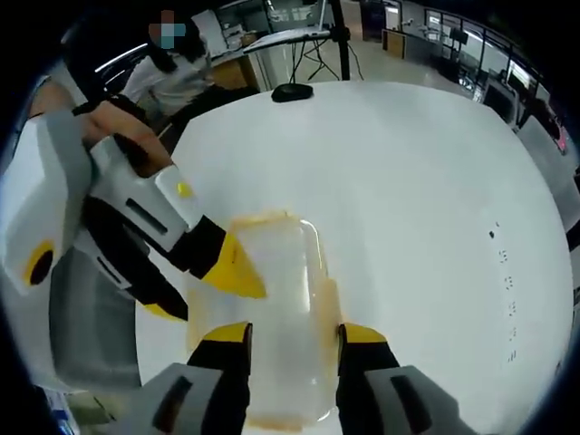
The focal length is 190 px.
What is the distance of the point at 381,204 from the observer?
225 mm

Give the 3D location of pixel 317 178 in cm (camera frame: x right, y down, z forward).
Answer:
(3.7, -7.4, 25.9)

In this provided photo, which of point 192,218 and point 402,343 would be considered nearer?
point 192,218

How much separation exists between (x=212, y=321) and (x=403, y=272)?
0.231 metres

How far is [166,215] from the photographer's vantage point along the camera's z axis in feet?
0.229

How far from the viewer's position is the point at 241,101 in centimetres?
43.3

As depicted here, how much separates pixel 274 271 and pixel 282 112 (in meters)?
0.333

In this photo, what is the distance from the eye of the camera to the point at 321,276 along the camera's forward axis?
0.662 feet

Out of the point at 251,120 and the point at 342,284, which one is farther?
the point at 251,120

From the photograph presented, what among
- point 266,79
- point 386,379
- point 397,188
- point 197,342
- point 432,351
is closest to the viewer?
point 386,379

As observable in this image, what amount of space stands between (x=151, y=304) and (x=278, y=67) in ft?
6.875

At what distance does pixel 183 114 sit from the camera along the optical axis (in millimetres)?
755

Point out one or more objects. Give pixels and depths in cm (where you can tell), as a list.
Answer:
- container (277,290): 20.4 cm
- seated person (171,72)

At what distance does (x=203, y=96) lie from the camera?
0.734 m

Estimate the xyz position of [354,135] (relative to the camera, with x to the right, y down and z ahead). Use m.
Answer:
(0.110, -0.165, 0.289)

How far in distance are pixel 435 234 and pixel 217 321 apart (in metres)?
0.291

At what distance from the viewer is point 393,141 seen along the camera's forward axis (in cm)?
27.0

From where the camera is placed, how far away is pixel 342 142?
0.285 meters
